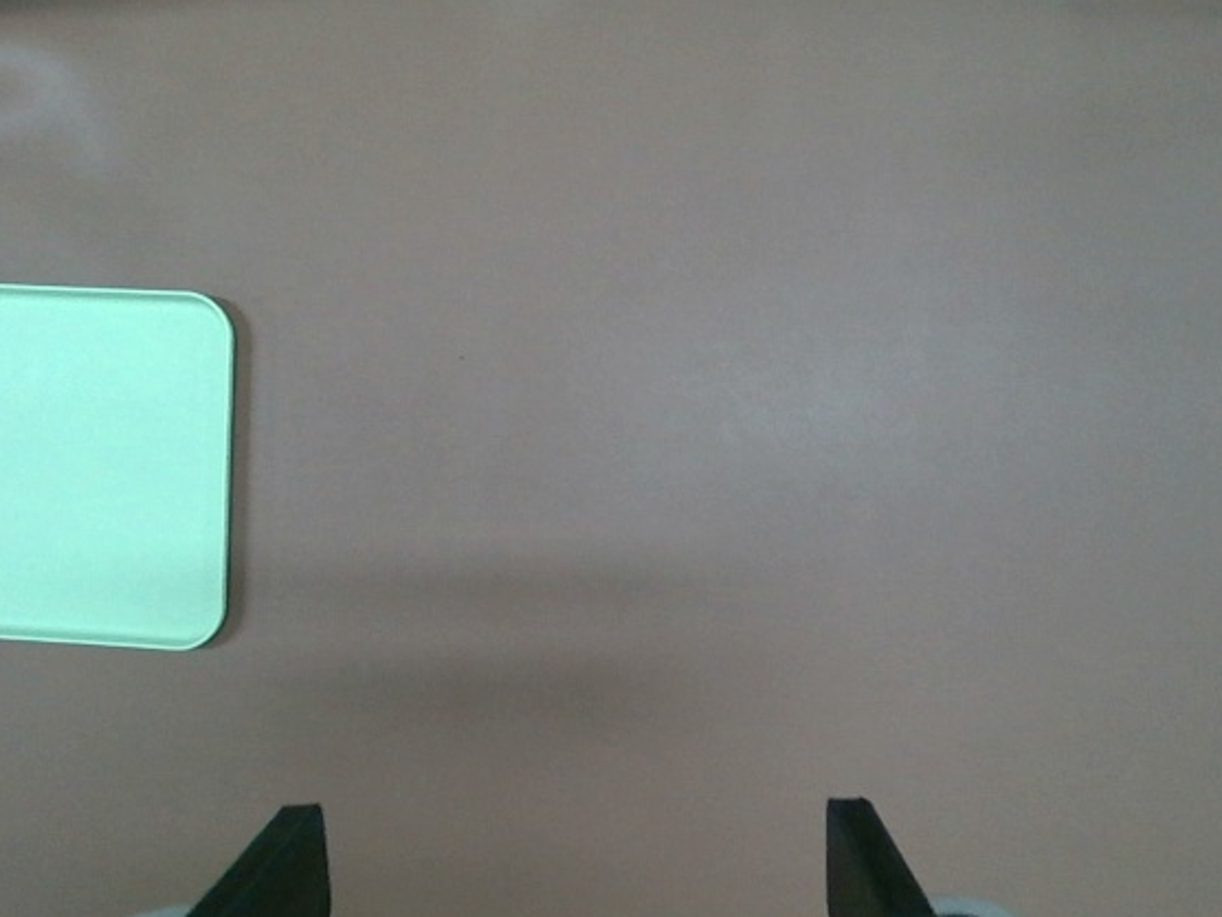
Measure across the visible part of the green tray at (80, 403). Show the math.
True size ≈ 26.3 cm
Edges: (69, 640), (81, 291)
Size in pixels = sqrt((81 - 69)^2 + (640 - 291)^2) = 349 px
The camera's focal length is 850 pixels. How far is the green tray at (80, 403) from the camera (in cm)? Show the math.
Distance = focal length * true size / size in pixels = 850 * 26.3 / 349 = 64.1 cm
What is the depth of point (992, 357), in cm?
59.6
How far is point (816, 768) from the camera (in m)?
0.614
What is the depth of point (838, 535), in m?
0.607
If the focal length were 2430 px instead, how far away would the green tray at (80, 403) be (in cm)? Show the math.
Distance = focal length * true size / size in pixels = 2430 * 26.3 / 349 = 183.1 cm
